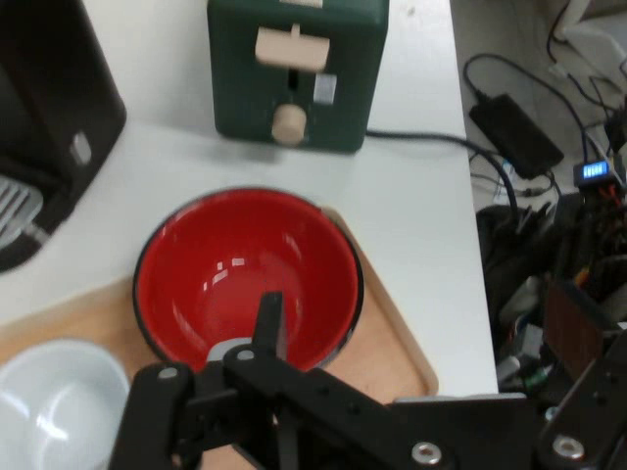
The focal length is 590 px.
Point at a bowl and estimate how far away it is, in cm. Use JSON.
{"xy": [236, 245], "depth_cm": 45.7}
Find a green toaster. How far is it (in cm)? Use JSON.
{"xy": [295, 63], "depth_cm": 39.9}
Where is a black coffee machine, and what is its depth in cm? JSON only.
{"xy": [62, 107], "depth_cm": 43.0}
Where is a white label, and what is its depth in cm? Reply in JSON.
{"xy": [325, 82], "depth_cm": 45.8}
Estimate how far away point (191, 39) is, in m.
0.599
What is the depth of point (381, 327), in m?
0.456
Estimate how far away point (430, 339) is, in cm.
46.0
